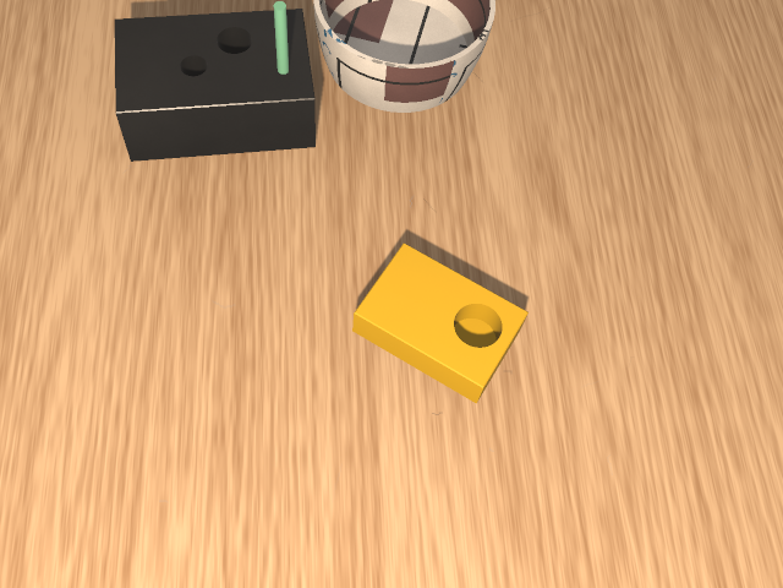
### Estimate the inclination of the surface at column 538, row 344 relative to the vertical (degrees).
Roughly 90 degrees

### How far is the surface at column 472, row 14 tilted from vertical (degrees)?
Roughly 10 degrees

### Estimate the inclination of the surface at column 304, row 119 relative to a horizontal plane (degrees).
Roughly 90 degrees

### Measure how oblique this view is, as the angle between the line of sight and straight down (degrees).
Roughly 28 degrees

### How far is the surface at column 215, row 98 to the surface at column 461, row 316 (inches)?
Roughly 6 inches

